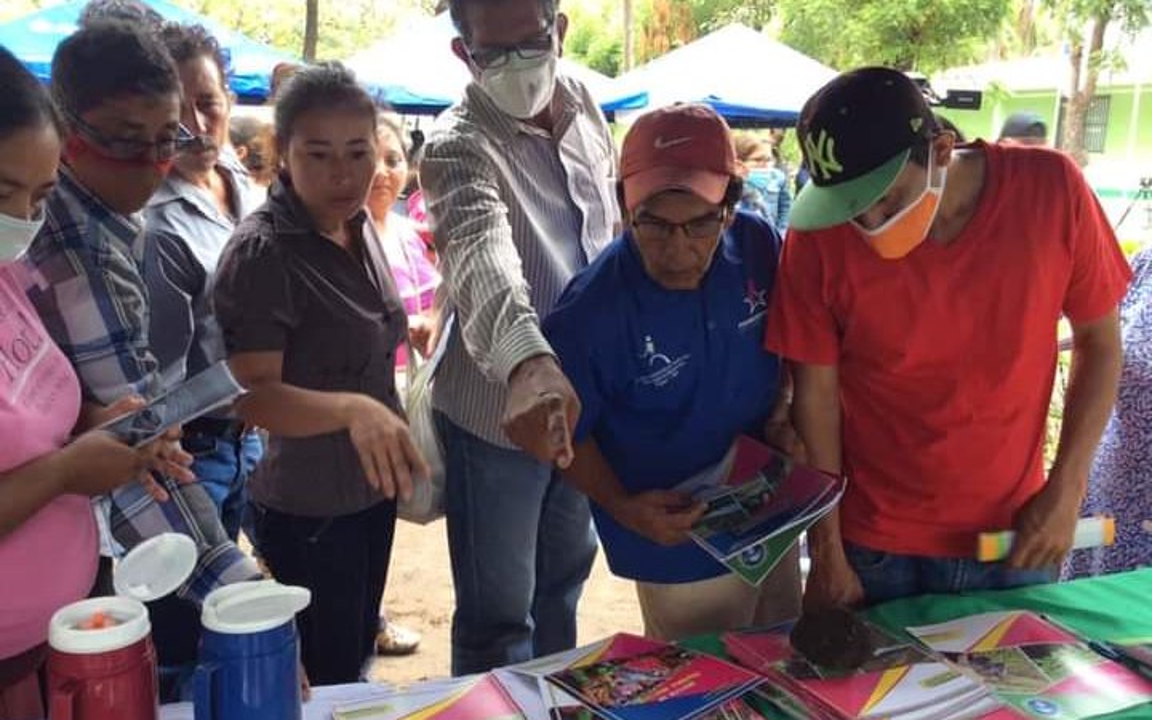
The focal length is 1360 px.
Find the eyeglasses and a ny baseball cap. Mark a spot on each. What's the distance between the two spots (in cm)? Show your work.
Eyeglasses: pixel (133, 144), depth ≈ 186.5 cm
Ny baseball cap: pixel (856, 143), depth ≈ 175.0 cm
Offset in the image plane ≈ 96.6 cm
Depth offset = 186.5 - 175.0 = 11.5 cm
Distance = √(offset in the image plane² + depth offset²) = √(96.6² + 11.5²) = 97.3 cm
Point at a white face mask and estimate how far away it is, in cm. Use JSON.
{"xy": [522, 85], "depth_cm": 211.4}
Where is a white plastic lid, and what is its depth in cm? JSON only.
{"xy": [253, 607], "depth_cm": 142.2}
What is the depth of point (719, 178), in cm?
184.3
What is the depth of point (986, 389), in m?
1.859
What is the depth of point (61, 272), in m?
1.707
